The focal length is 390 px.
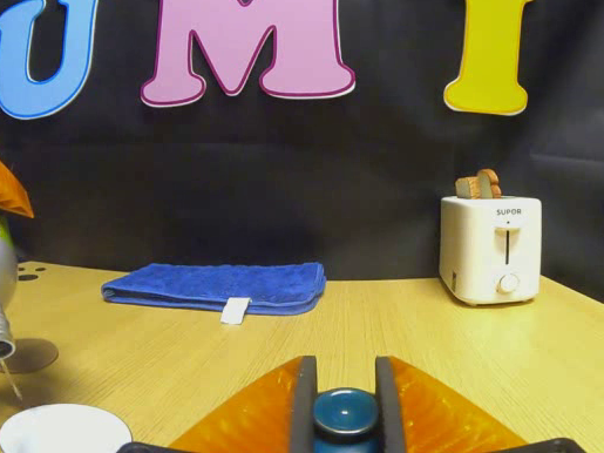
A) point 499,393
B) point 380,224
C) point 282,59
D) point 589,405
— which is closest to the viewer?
point 589,405

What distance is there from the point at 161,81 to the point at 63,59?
24.6cm

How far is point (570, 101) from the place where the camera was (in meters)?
0.513

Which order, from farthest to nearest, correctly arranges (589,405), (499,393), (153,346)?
(153,346) → (499,393) → (589,405)

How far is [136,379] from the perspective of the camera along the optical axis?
32.6 centimetres

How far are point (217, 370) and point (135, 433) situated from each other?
140 mm

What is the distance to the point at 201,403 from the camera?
0.294 metres

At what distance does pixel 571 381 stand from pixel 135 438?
1.223 ft

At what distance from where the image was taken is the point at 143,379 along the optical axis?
0.329 metres

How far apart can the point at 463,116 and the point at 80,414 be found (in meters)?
0.720

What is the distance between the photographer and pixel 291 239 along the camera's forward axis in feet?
2.368

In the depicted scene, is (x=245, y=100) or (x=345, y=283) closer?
(x=245, y=100)

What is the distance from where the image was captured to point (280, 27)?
0.567m

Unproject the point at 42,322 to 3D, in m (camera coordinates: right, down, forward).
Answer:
(-0.391, 0.167, 0.450)

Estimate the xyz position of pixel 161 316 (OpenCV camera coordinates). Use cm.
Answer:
(-21.6, 15.6, 53.3)

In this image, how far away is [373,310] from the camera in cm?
55.4

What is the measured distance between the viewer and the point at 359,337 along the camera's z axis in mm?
449

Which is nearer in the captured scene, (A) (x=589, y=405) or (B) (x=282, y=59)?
(A) (x=589, y=405)

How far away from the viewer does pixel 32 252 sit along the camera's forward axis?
769 millimetres

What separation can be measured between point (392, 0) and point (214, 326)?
65.7 cm

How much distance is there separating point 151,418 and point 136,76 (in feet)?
2.087

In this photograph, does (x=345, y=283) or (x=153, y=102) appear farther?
(x=345, y=283)

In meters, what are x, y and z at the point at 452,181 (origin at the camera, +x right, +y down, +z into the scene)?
(0.278, -0.093, 0.656)
